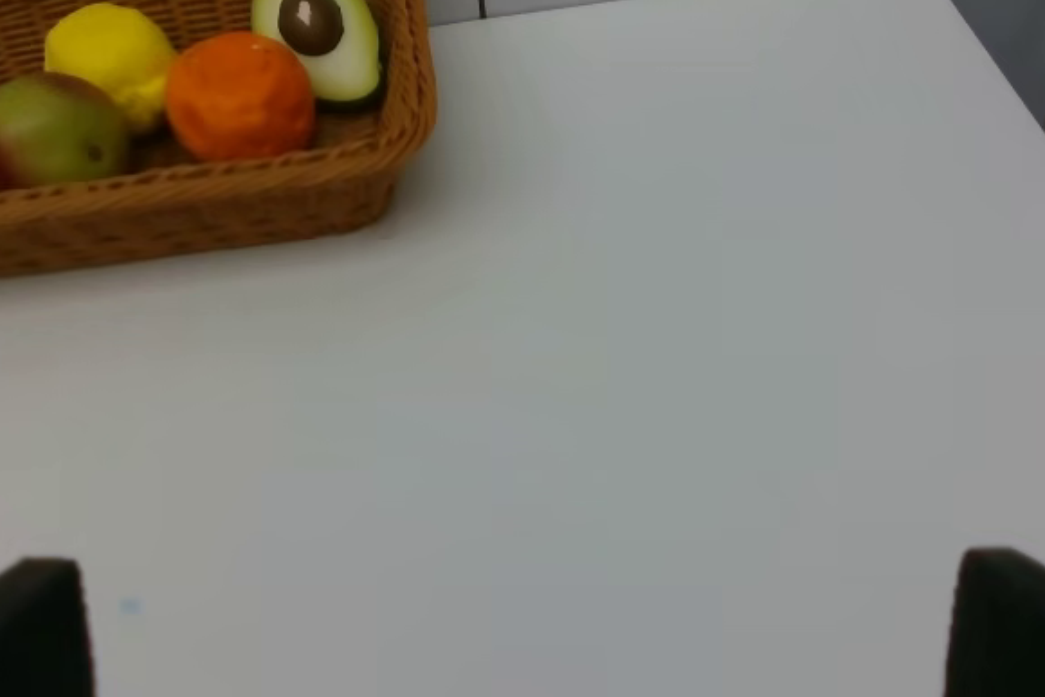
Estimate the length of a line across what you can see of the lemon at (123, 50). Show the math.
Physical size ~ 4.4 cm
Edge pixels: (99, 85), (147, 17)
Size in the image = sqrt((147 - 99)**2 + (85 - 17)**2) = 83 px
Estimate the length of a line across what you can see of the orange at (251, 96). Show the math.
Physical size ~ 6.9 cm
Edge pixels: (166, 96), (312, 96)
Size in the image = 312 - 166 = 146 px
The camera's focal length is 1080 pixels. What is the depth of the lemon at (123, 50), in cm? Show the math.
Depth = focal length * physical size / size in the image = 1080 * 4.4 / 83 = 57.3 cm
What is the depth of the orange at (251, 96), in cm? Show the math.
Depth = focal length * physical size / size in the image = 1080 * 6.9 / 146 = 51.0 cm
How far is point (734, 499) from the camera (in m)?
0.428
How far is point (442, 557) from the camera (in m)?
0.423
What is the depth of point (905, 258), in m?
0.506
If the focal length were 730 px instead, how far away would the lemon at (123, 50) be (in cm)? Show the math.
Depth = focal length * physical size / size in the image = 730 * 4.4 / 83 = 38.7 cm
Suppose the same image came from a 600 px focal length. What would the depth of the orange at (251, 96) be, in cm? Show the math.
Depth = focal length * physical size / size in the image = 600 * 6.9 / 146 = 28.4 cm
